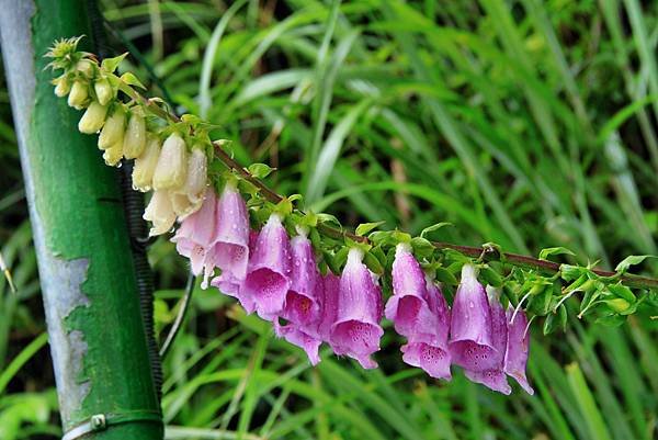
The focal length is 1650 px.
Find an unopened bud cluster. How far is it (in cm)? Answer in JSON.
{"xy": [134, 135], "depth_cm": 72.6}
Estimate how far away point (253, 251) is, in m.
0.75
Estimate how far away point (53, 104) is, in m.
0.88
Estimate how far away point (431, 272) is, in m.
0.77
